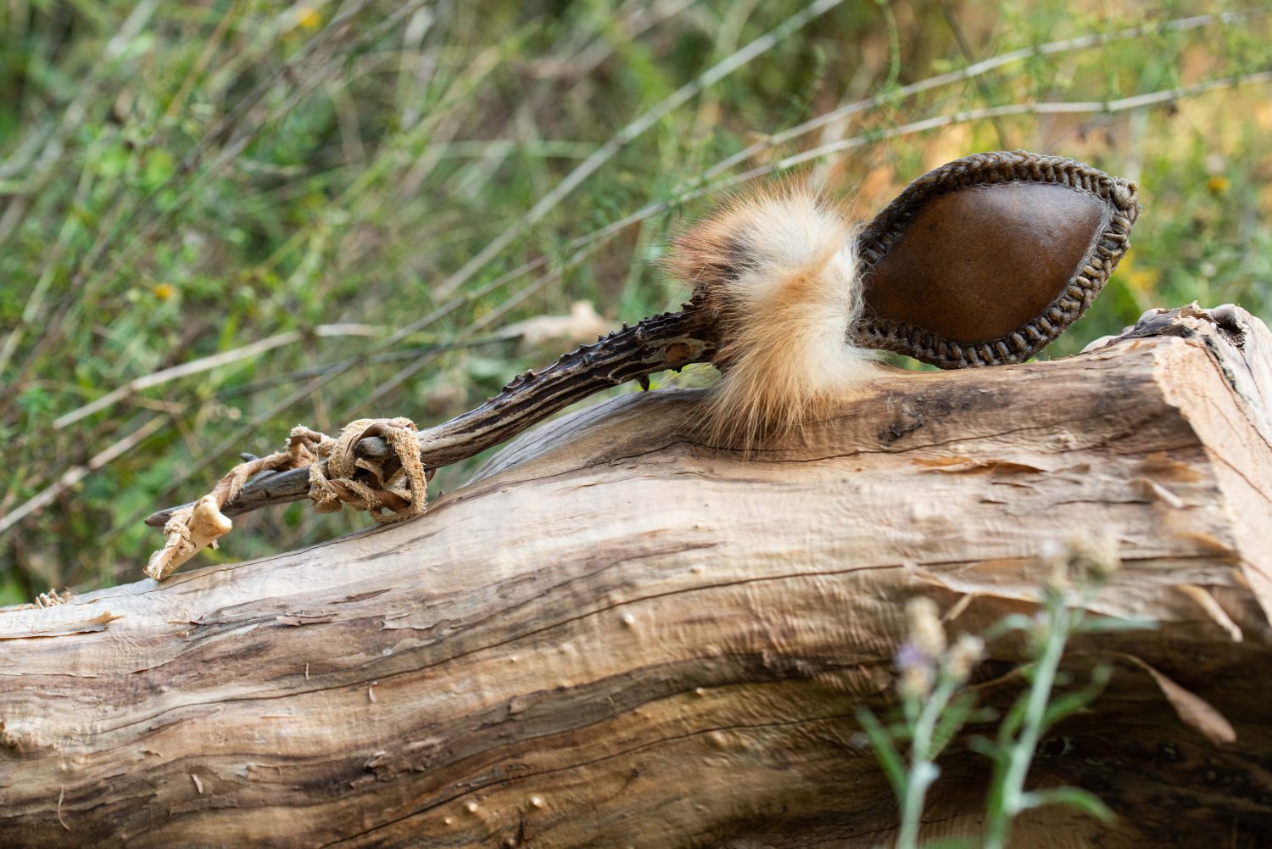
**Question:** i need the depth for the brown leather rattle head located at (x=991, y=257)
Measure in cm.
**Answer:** roughly 53.2 cm

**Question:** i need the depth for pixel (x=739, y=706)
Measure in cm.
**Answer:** roughly 50.5 cm

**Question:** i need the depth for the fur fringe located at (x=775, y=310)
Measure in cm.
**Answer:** roughly 53.7 cm

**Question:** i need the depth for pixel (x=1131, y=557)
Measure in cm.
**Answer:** roughly 46.7 cm

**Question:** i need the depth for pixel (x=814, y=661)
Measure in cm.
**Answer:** roughly 49.6 cm

